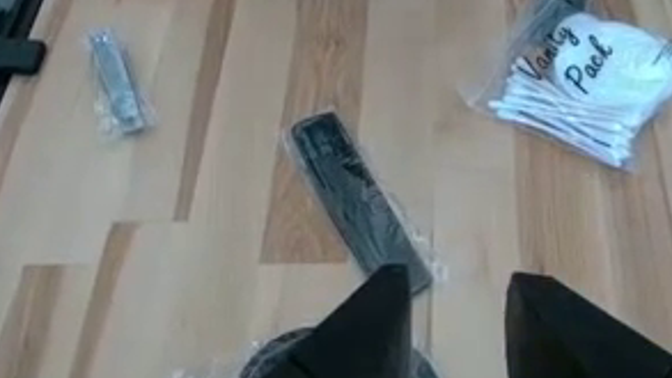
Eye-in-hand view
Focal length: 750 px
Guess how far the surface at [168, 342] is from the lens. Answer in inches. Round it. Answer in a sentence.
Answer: From the lens, the surface at [168, 342] is about 15 inches away.
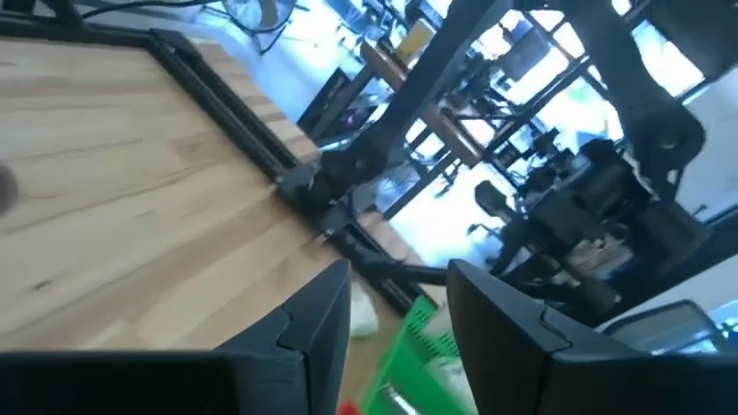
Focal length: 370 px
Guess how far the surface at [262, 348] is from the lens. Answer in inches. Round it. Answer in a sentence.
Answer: From the lens, the surface at [262, 348] is about 2 inches away.
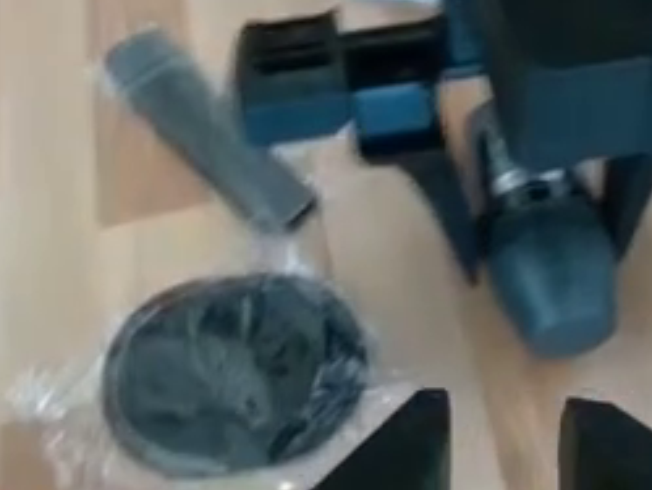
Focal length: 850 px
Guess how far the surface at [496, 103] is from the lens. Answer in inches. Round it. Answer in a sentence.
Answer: From the lens, the surface at [496, 103] is about 8 inches away.
